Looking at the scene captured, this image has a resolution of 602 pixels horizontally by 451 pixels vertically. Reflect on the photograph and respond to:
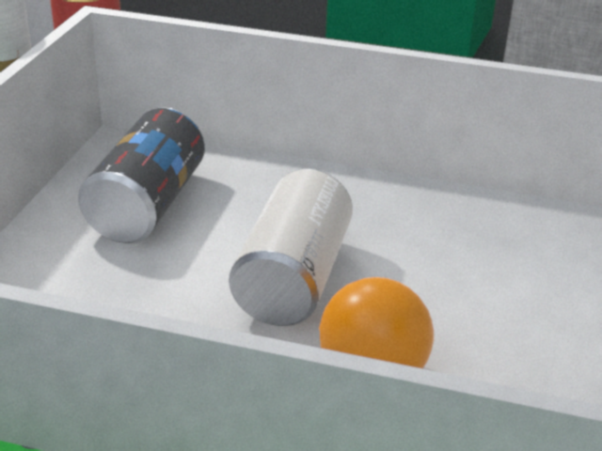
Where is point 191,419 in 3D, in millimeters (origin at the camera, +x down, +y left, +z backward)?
(109, 61, -514)

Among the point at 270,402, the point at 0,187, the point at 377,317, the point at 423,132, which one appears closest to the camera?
the point at 270,402

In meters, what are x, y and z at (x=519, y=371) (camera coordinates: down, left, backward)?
(0.101, -0.151, -0.633)

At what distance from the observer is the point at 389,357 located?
1.870ft

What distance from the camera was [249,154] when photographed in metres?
0.86

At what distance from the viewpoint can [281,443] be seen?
1.660ft

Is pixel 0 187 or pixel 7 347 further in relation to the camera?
pixel 0 187

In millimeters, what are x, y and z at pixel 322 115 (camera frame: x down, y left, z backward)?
(-100, -19, -833)

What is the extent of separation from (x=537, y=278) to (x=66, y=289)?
1.195 feet

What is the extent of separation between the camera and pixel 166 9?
341.0 centimetres

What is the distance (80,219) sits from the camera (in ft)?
2.52

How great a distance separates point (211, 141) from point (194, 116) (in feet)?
0.09

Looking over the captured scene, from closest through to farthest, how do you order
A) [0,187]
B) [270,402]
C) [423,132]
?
[270,402]
[0,187]
[423,132]

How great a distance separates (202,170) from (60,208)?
0.13 metres

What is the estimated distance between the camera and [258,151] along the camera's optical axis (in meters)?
0.87

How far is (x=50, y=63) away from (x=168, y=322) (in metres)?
0.38

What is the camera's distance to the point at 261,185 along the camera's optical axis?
82.1cm

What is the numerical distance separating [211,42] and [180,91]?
0.06 meters

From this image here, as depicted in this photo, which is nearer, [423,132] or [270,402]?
[270,402]

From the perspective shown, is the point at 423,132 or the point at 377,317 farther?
the point at 423,132

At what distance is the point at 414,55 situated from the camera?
77.9cm

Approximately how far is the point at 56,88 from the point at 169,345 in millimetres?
390

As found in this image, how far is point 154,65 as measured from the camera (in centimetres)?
85.0
